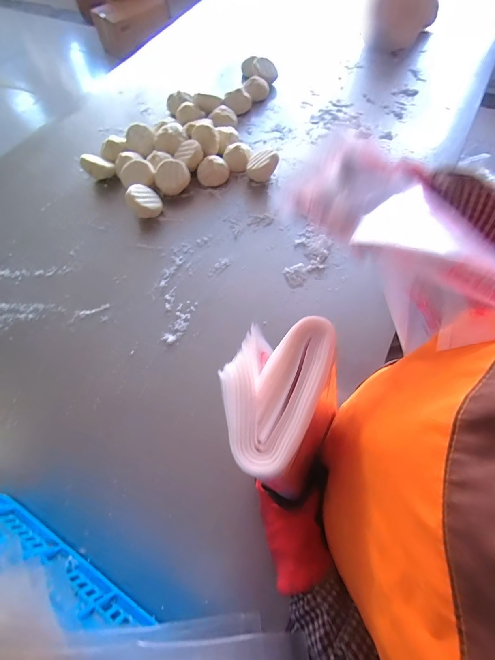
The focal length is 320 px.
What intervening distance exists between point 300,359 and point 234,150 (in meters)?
0.669

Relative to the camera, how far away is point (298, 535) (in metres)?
0.349

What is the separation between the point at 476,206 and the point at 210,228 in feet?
1.627

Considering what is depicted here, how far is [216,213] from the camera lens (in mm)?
728

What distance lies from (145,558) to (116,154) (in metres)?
0.862

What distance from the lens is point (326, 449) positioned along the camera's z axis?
0.369 meters

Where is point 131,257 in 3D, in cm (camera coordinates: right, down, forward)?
(-24.7, -15.3, 67.9)

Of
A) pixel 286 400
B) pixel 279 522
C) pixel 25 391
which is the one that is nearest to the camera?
pixel 286 400

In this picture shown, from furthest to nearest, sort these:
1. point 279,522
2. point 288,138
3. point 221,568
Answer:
point 288,138 → point 221,568 → point 279,522

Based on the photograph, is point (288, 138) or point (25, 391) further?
point (288, 138)

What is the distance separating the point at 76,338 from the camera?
59.0cm

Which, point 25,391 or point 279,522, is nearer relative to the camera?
point 279,522

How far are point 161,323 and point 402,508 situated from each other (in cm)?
49.8

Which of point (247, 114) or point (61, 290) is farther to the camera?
point (247, 114)

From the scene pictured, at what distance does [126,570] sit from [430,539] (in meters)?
0.422

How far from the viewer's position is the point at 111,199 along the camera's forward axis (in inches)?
30.56

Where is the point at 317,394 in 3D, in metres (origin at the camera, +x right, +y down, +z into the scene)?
(0.061, 0.058, 0.279)

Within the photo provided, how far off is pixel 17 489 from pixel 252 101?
1076 mm

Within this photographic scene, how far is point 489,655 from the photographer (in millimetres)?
128

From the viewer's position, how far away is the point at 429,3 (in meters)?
1.094

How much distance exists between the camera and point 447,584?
0.149 meters

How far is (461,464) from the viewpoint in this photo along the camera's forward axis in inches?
6.34

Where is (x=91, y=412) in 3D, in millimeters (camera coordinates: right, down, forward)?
(-264, 140, 526)
